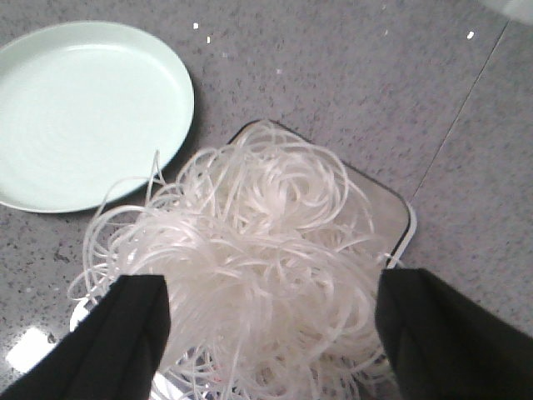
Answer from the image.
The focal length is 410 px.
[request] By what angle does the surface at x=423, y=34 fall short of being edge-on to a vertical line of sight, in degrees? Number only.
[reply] 90
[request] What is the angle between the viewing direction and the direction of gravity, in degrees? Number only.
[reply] 24
